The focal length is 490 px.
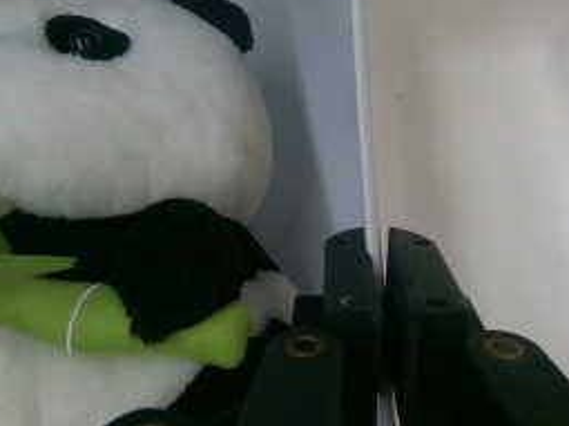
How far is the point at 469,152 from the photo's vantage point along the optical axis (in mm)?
226

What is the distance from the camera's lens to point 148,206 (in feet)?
0.514

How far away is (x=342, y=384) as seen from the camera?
0.202 feet

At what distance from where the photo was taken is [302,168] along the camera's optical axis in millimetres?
252

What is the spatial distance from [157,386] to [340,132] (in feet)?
0.530

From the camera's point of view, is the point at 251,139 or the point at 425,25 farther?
the point at 425,25

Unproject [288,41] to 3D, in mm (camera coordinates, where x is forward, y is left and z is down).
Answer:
(270, -3, -94)

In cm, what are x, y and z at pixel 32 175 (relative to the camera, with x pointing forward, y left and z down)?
(14.9, 7.3, -1.1)

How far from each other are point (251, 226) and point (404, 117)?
94mm

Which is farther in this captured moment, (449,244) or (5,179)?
(449,244)

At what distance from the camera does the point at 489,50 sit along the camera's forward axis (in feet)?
0.756

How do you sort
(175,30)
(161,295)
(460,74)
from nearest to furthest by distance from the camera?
(161,295) < (175,30) < (460,74)

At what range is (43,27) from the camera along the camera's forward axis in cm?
16.9

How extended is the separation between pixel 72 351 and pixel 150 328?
0.080ft

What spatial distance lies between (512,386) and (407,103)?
0.637 ft

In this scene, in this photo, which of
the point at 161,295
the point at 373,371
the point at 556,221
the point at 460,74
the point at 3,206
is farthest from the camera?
the point at 460,74

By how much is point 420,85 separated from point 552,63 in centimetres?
6.5

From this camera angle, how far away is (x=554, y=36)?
0.224 metres

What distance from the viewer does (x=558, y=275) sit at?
20.5 cm

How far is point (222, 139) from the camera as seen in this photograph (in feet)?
0.556

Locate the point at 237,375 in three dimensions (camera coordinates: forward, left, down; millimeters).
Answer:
(133, 13, 45)

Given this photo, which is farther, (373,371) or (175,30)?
(175,30)

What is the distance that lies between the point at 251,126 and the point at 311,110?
0.279ft
